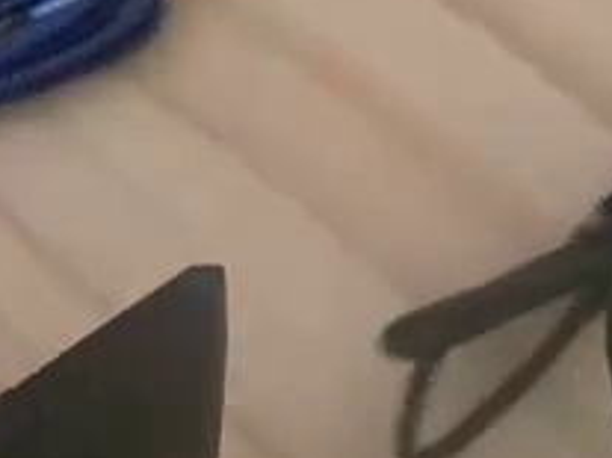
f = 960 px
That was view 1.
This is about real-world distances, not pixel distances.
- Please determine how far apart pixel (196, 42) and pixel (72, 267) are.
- 5.2 cm.
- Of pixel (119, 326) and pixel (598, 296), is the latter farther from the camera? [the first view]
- Yes.
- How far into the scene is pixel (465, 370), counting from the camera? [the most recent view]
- 17.5 cm.
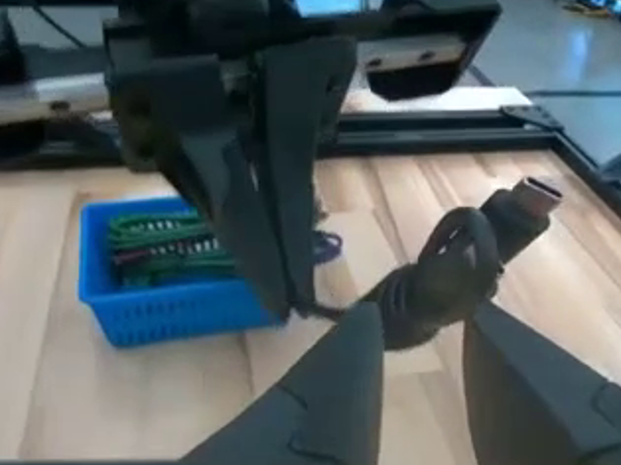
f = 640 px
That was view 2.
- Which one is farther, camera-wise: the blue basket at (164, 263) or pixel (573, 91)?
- Pixel (573, 91).
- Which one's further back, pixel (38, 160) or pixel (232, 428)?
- Pixel (38, 160).
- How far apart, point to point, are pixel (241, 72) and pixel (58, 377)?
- 31.0 cm.
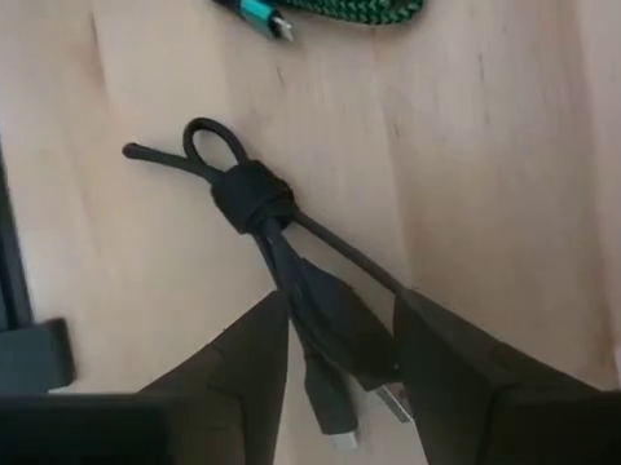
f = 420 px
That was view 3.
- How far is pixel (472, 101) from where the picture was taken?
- 11.0 cm.
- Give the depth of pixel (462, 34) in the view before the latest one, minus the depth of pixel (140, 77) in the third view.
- 8.1 cm.
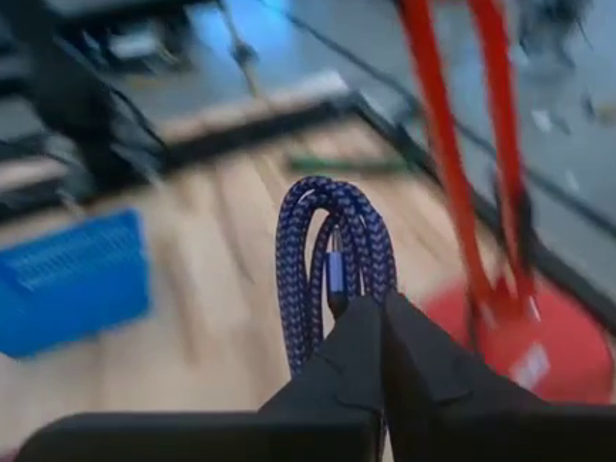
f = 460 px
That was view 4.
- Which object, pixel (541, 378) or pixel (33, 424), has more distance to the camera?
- Pixel (33, 424).
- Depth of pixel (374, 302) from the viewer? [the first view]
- 18.0 cm.
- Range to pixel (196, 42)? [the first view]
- 19.9 cm.
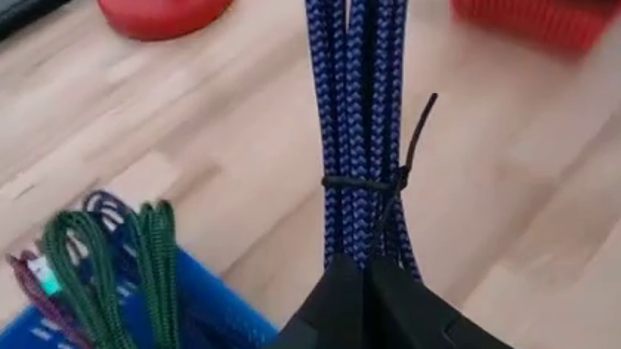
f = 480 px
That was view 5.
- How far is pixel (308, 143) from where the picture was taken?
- 39.8 cm.
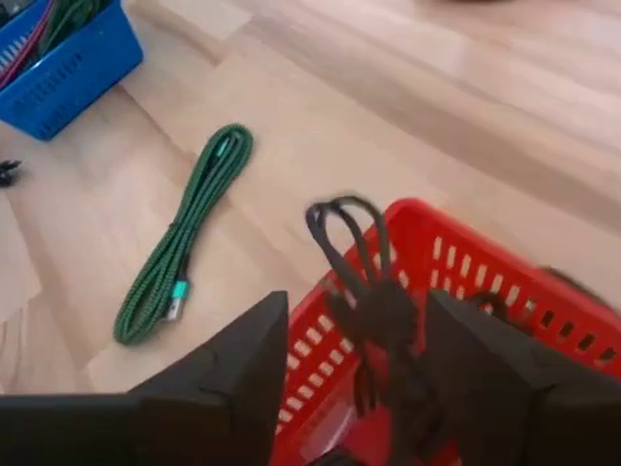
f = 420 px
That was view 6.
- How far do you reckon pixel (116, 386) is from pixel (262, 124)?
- 19.7 cm.
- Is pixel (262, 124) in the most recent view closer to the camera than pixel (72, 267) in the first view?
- No.
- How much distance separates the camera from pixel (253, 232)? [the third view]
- 11.8 cm.
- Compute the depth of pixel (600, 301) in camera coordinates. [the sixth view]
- 18.3 cm.
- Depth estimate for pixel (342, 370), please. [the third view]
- 12.0 cm.
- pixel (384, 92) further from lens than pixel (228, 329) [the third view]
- Yes.
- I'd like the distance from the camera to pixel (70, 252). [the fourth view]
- 48.8 cm.
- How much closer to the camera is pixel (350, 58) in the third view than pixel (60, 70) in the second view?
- 7.6 cm.
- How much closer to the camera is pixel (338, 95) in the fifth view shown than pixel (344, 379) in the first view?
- 6.7 cm.
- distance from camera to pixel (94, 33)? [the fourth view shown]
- 96.6 cm.
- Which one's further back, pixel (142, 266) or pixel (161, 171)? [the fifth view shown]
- Pixel (161, 171).
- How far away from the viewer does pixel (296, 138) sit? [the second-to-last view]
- 40.3 cm.
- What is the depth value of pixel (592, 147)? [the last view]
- 22.2 cm.
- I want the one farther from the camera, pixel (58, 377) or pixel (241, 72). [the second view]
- Pixel (58, 377).
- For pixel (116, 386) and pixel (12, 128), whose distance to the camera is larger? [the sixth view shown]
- Pixel (12, 128).
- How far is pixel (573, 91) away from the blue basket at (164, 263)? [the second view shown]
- 318.1 cm.
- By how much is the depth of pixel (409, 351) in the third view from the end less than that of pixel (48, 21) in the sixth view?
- 28.4 cm.
